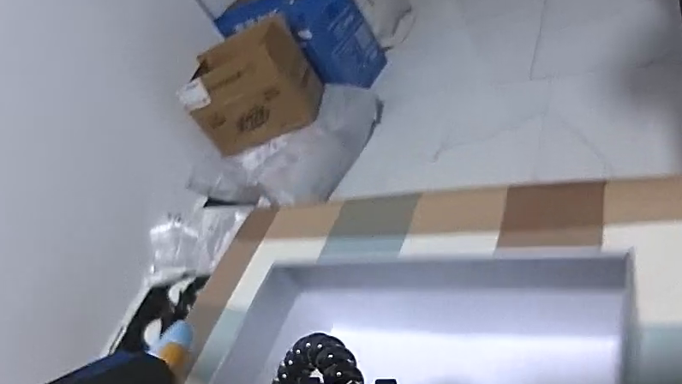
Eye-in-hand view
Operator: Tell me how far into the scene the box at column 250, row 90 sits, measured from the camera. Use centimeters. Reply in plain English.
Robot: The distance between the lens and the box at column 250, row 90 is 111.6 centimeters.
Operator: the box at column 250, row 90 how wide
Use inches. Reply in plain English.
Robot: For the box at column 250, row 90, the width is 11.6 inches.
